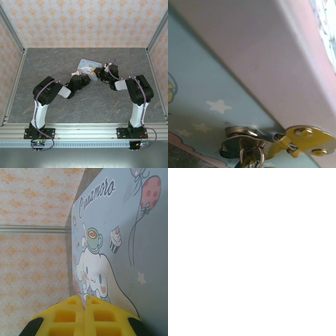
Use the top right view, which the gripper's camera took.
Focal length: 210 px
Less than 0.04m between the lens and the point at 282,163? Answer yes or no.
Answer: No.
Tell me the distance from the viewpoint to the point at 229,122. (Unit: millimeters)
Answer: 65mm.
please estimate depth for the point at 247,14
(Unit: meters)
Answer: 0.035m.
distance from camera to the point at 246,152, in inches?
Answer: 2.8in.
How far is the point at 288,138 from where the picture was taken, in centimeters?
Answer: 6.4cm.
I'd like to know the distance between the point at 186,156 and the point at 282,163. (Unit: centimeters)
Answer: 4.6cm.
